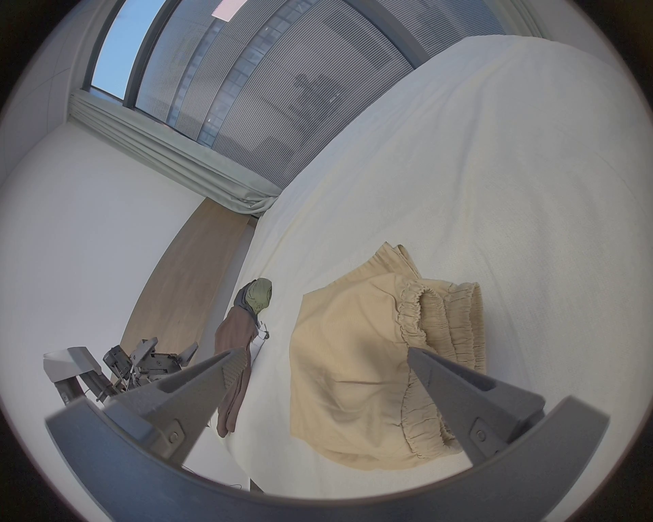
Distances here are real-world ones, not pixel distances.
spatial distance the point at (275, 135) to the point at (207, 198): 691mm
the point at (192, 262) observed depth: 918mm
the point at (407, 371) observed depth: 142mm
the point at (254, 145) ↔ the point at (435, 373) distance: 1462mm
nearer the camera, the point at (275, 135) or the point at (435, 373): The point at (435, 373)
